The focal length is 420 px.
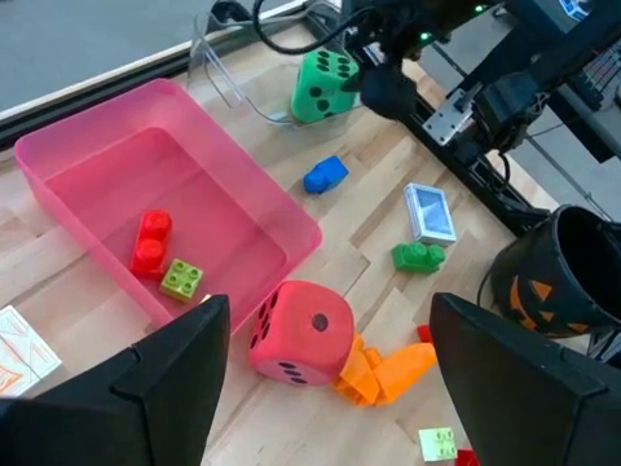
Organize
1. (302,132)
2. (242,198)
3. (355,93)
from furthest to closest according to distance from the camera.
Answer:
(302,132) > (355,93) > (242,198)

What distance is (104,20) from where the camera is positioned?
1.63 m

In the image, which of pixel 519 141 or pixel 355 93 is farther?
pixel 519 141

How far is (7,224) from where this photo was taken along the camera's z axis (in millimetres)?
379

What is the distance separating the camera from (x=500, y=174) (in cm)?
77.1

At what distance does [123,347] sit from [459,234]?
1.681 ft

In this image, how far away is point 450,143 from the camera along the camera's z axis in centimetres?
73.9

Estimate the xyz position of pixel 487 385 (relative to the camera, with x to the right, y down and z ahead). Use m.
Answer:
(0.034, 0.030, 0.082)

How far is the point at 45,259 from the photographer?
38.1cm

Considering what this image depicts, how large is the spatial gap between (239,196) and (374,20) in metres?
0.24

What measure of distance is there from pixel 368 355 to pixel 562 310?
0.897ft

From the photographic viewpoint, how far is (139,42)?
1652mm

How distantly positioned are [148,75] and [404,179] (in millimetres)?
400

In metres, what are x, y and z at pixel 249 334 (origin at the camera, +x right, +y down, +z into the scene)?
(-0.065, 0.107, 0.438)

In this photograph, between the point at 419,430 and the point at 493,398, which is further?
the point at 419,430

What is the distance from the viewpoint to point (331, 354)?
381 millimetres

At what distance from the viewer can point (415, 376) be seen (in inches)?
18.51
